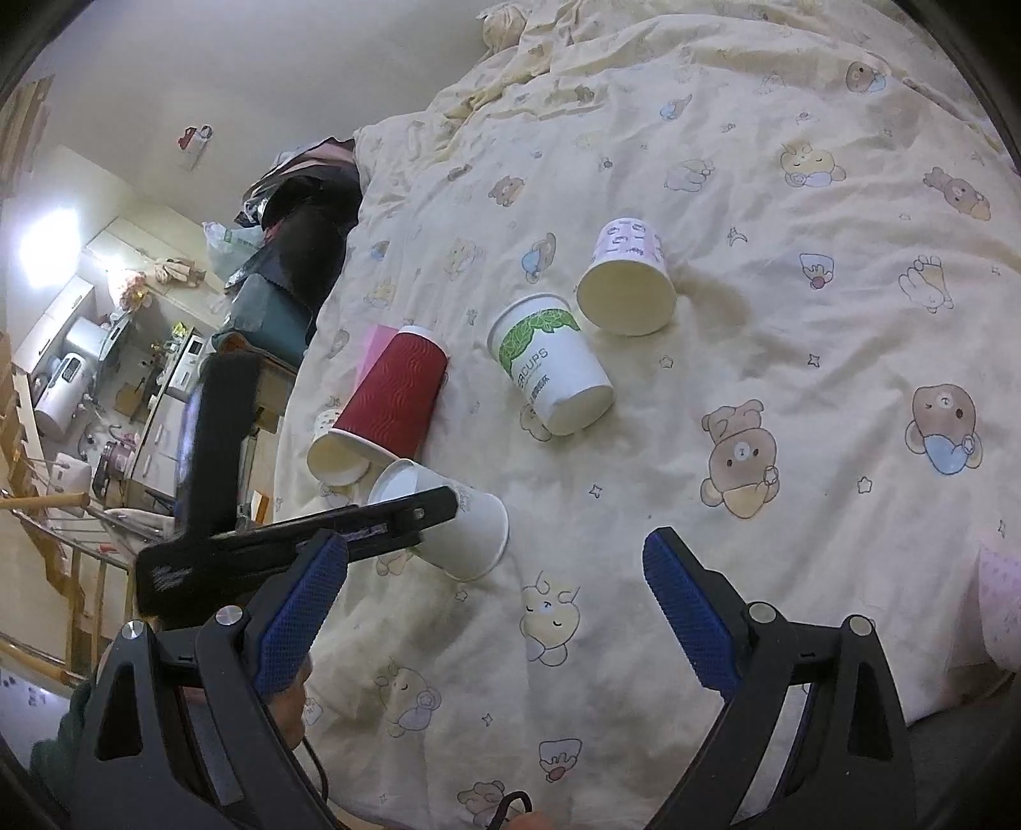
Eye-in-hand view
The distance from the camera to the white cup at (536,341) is 10 in.
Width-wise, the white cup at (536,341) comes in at 2 in.
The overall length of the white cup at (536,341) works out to 4 in.
